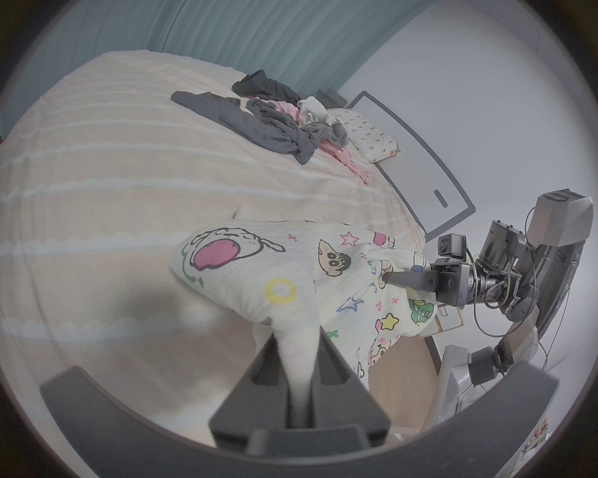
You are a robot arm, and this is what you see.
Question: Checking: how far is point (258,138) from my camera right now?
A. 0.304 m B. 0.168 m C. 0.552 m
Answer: A. 0.304 m

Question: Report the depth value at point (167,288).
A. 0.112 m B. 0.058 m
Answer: A. 0.112 m

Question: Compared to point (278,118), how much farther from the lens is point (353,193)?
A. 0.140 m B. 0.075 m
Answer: A. 0.140 m

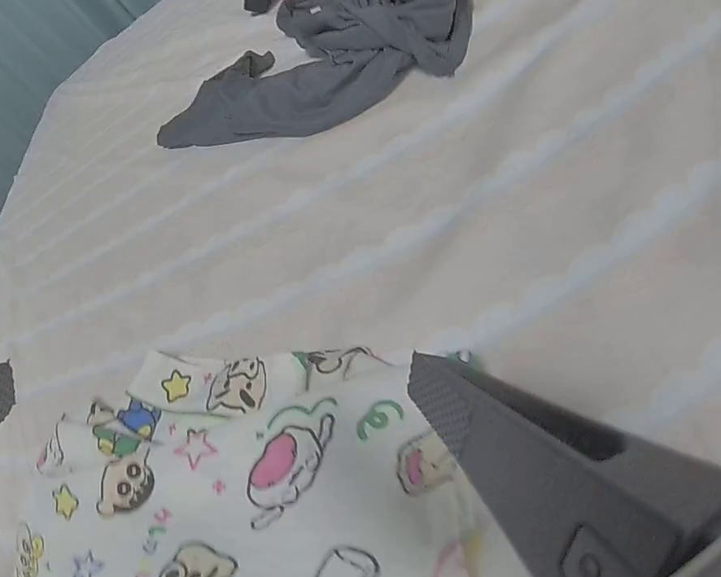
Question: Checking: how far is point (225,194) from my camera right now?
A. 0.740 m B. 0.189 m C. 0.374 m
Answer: C. 0.374 m

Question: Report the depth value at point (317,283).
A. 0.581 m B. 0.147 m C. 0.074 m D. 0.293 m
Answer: D. 0.293 m

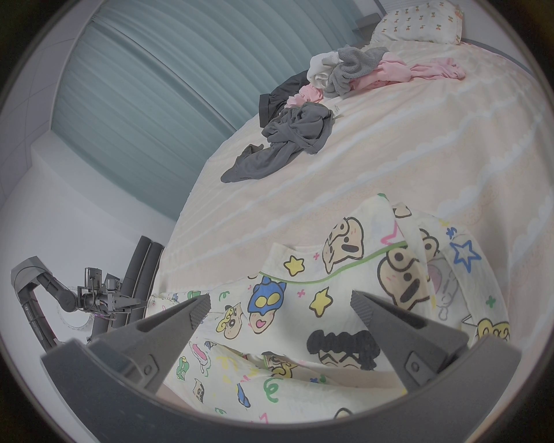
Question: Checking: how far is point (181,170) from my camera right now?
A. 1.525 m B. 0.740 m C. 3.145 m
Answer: A. 1.525 m

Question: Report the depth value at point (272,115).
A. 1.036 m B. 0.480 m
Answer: B. 0.480 m

